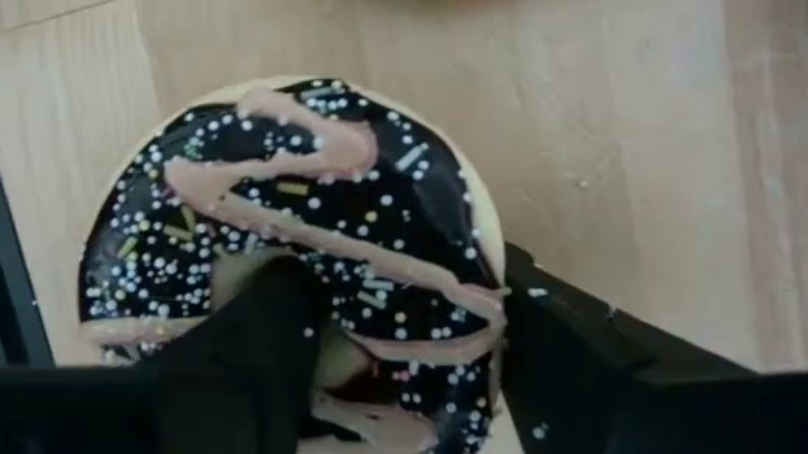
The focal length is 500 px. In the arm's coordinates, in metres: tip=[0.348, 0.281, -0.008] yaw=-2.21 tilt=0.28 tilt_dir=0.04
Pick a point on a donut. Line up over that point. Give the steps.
Donut: pixel (293, 168)
Going straight down, the gripper lands at: (399, 263)
Offset right in the image ≈ -0.013 m
Offset up in the image ≈ 0.025 m
Image right, in the arm's axes = (cos(yaw), sin(yaw)) = (cos(-2.21), sin(-2.21)) = (-0.597, -0.803)
Image up, in the arm's axes = (-sin(yaw), cos(yaw)) = (0.803, -0.597)
Move = offset right × image right + offset up × image up = -0.013 × (-0.597, -0.803) + 0.025 × (0.803, -0.597) = (0.028, -0.004) m
New position = tip + move = (0.348, 0.281) + (0.028, -0.004) = (0.376, 0.277) m
Distance to move = √(0.028² + (-0.004)²) = 0.028 m
Lined up to begin with (within 0.02 m)? 0.028 ≥ 0.02, so no
